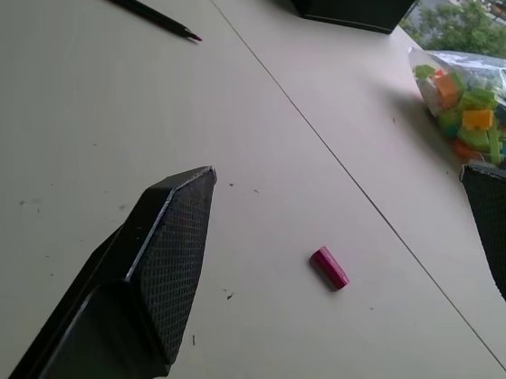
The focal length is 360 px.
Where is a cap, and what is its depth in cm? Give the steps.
Position in the image: (329, 269)
Edge pixels: (316, 250), (345, 285)
Size in the image = sqrt((345 - 316)^2 + (285 - 250)^2) = 45 px
Physical size: about 3.2 cm
Distance from the camera = focal length * physical size / size in the image = 360 * 3.2 / 45 = 25.6 cm
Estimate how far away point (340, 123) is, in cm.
40.1
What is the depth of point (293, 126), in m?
0.36
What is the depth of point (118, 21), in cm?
33.9
